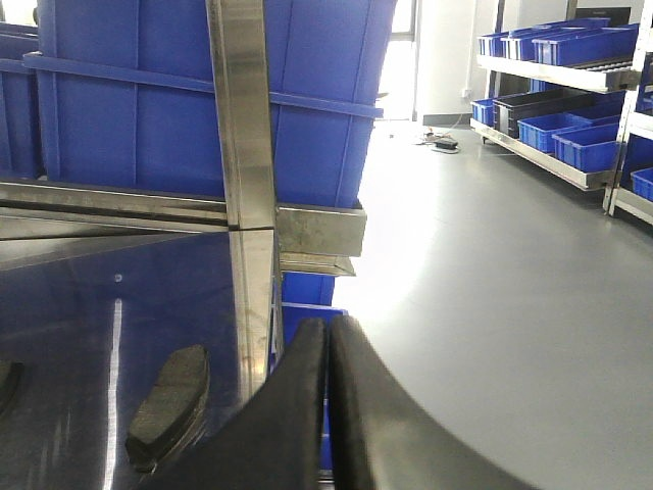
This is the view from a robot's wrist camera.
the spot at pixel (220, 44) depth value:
0.582 m
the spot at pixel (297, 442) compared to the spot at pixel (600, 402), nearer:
the spot at pixel (297, 442)
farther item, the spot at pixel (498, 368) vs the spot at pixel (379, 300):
the spot at pixel (379, 300)
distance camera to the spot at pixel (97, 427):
0.341 m
